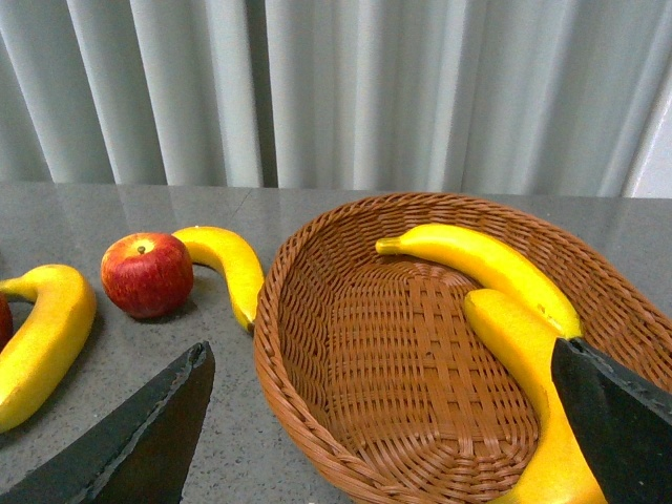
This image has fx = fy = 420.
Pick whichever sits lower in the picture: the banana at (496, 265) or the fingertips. The fingertips.
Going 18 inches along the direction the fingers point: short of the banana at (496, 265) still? No.
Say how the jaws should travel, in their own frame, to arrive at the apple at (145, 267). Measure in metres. 0.159 metres left; 0.101 metres down; 0.203 metres forward.
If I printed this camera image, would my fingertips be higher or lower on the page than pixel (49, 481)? Higher.
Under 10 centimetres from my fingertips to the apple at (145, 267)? No.
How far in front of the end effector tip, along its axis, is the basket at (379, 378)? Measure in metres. 0.129 metres.
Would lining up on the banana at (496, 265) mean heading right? Yes.
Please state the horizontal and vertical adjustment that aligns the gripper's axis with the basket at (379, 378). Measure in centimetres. 2.0 centimetres right; 14.4 centimetres down.
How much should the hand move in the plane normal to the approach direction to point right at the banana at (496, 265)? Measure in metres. 0.124 metres right; 0.111 metres down.
